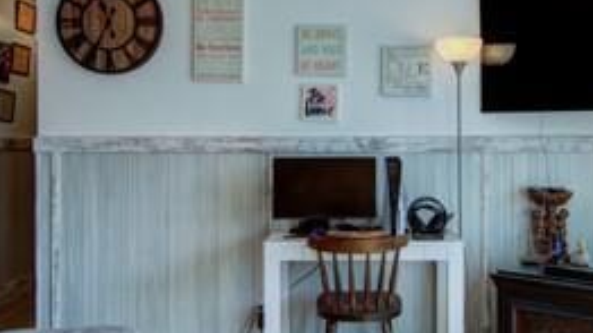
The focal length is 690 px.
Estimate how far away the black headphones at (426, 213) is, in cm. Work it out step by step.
Opposite edges: (406, 216), (451, 216)
Real size ≈ 24.1 cm
Size in the image = 451 - 406 = 45 px
Distance from the camera = focal length × real size / size in the image = 690 × 24.1 / 45 = 369.5 cm
